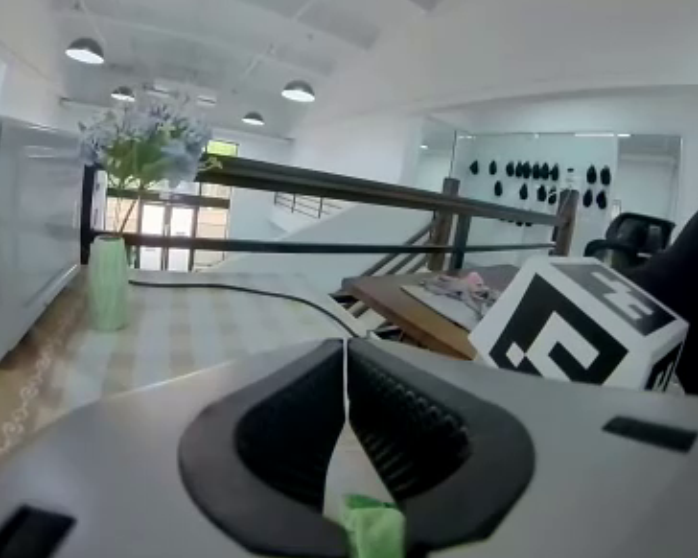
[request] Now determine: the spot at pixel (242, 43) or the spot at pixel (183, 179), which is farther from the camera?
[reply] That's the spot at pixel (242, 43).
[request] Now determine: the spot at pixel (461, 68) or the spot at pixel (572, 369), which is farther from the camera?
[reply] That's the spot at pixel (461, 68).
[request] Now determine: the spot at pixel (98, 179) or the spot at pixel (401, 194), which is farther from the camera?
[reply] That's the spot at pixel (401, 194).
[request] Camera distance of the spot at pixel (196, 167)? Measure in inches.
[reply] The depth is 12.4 inches.
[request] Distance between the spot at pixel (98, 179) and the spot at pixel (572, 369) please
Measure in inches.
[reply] Roughly 33.8 inches.
